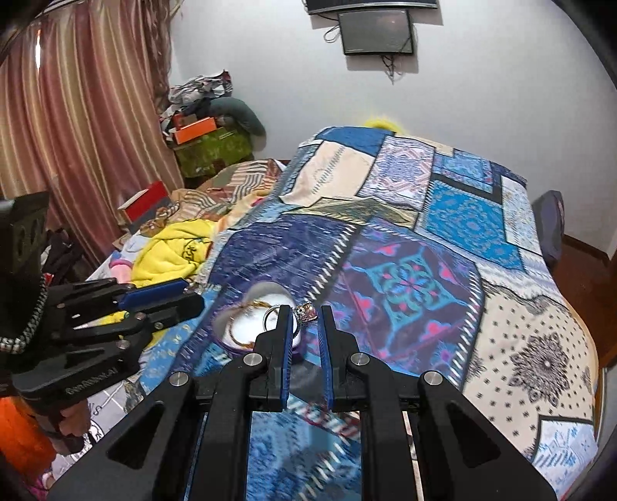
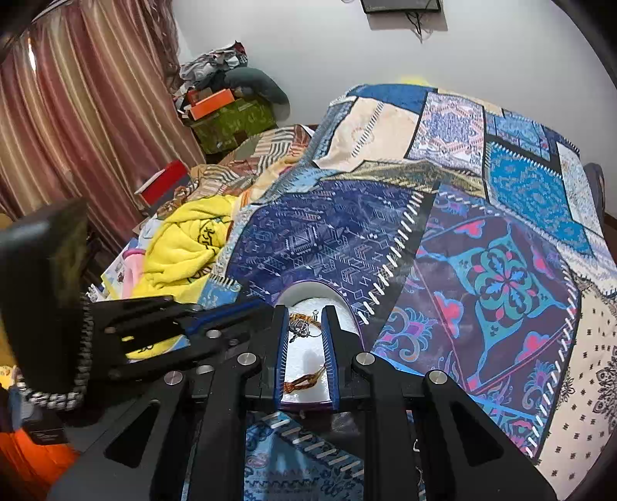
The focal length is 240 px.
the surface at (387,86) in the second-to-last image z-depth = 103.8cm
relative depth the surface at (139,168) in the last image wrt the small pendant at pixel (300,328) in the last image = 118.5cm
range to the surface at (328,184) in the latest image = 29.2cm
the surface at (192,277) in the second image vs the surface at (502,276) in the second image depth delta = 25.9cm
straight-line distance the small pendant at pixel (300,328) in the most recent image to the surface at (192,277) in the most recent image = 31.5cm
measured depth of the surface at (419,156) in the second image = 41.3cm
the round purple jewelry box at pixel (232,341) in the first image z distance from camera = 23.9cm
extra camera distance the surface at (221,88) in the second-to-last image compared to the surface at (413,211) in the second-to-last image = 84.4cm
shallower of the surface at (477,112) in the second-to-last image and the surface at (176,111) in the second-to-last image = The surface at (477,112) in the second-to-last image
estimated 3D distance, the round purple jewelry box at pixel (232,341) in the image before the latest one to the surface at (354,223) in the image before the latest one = 24.9cm
